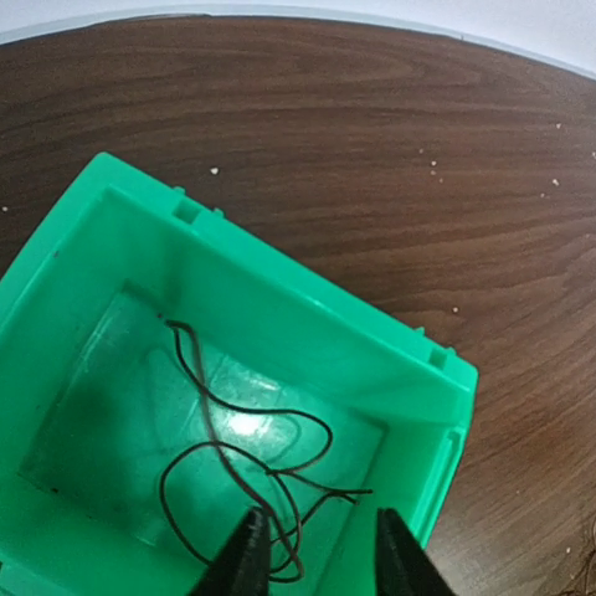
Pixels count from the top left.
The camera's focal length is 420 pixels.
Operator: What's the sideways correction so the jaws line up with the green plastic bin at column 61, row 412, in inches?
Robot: Left: 4.3 inches
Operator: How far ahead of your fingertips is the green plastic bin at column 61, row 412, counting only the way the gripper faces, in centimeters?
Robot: 5.5 centimeters
